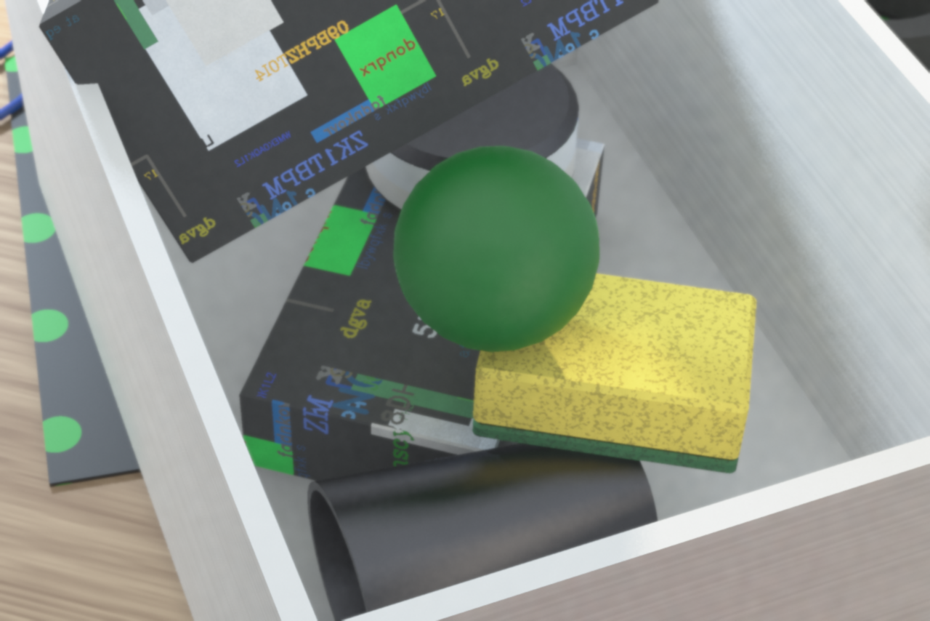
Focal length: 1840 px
the sponge at 630,377 breadth (inches): 3
